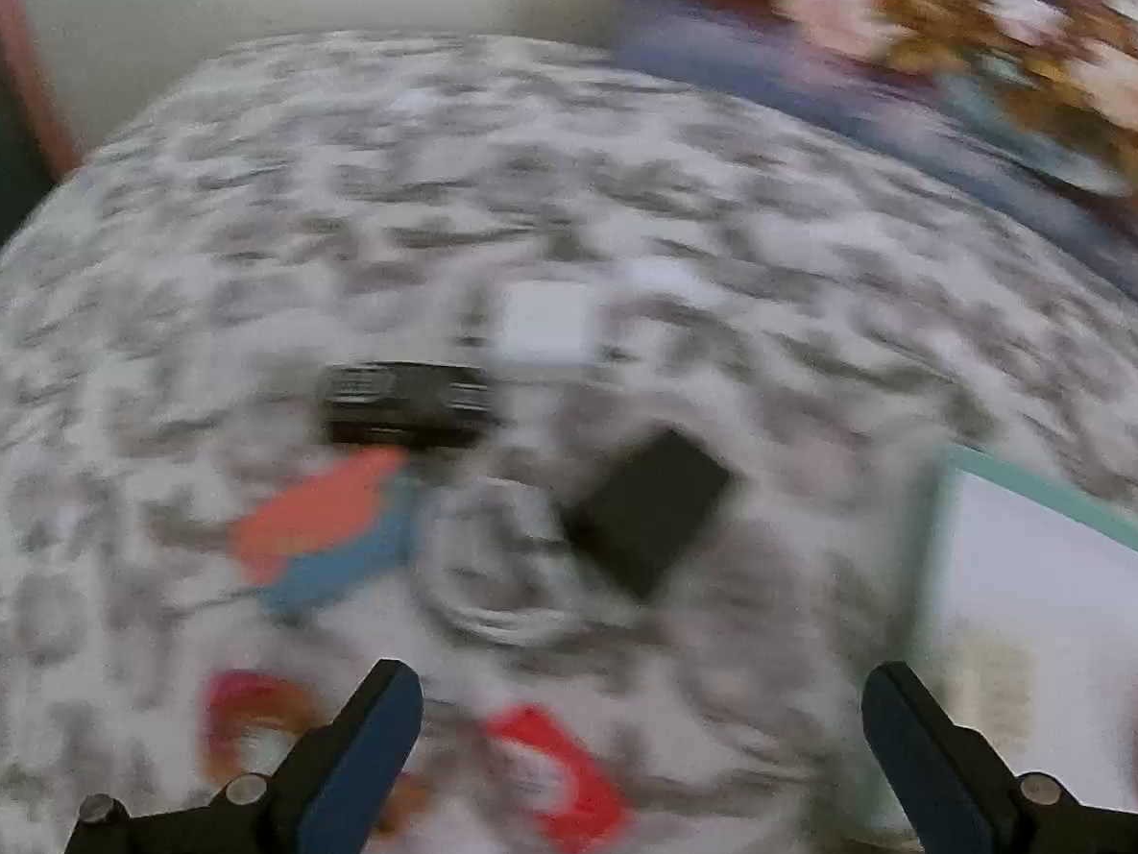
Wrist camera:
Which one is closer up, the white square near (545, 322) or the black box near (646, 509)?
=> the black box
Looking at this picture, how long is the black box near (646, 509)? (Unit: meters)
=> 0.056 meters
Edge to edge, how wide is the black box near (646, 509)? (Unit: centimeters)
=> 3.9 centimeters
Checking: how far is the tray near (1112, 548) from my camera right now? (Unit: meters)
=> 0.217 meters
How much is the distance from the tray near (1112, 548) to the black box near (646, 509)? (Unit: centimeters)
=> 23.0 centimeters
